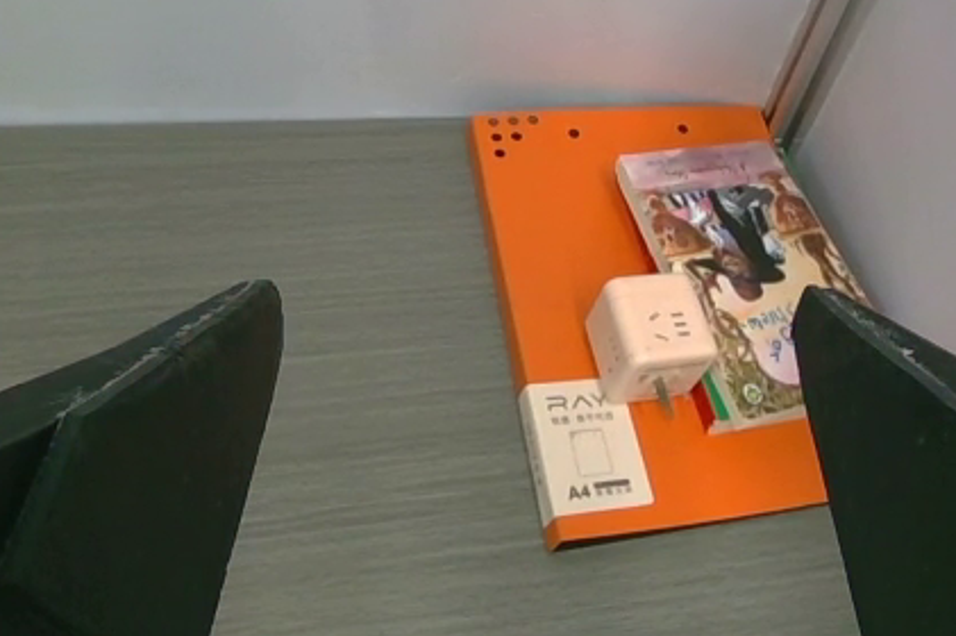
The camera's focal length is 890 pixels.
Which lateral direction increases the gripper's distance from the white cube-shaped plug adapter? Left
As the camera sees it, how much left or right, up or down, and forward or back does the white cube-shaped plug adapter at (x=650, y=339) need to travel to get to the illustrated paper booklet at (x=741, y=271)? 6.7cm right / 3.2cm up / 7.6cm forward
